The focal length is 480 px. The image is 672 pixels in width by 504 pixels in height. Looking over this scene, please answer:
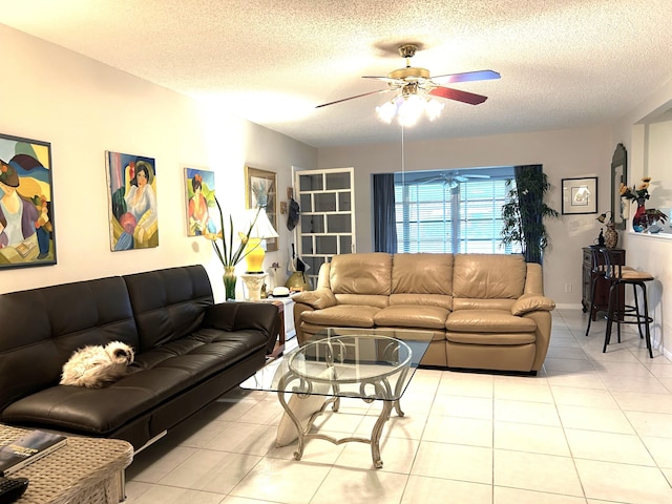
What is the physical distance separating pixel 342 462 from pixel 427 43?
2.58 metres

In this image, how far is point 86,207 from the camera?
3.21 metres

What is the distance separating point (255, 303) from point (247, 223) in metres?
1.25

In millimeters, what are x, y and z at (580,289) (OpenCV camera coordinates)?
(3309, 505, 6562)

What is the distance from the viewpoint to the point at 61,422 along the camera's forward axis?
2.19 m

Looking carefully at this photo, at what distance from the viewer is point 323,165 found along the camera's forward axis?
7.44 metres

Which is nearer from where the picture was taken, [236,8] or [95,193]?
[236,8]

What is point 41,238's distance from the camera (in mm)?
2865

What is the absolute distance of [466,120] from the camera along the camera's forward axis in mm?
5547

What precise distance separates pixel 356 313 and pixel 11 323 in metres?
2.64

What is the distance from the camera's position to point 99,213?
3312 mm

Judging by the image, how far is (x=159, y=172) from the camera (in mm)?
3900

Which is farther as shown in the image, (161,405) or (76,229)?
(76,229)

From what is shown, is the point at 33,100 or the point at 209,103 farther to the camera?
the point at 209,103

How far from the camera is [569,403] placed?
3326 mm

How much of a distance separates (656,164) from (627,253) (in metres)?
1.01

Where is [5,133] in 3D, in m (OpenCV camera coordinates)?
(-1.83, -0.65, 2.68)

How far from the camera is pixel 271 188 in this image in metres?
5.78

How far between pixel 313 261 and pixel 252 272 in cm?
179

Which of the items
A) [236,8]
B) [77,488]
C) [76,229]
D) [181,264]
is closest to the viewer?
[77,488]

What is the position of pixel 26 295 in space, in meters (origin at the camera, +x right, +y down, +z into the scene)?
(-1.66, 0.23, 2.59)

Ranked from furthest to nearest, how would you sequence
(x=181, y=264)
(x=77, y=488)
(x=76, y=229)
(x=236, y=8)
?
(x=181, y=264) > (x=76, y=229) > (x=236, y=8) > (x=77, y=488)

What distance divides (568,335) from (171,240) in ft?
13.5
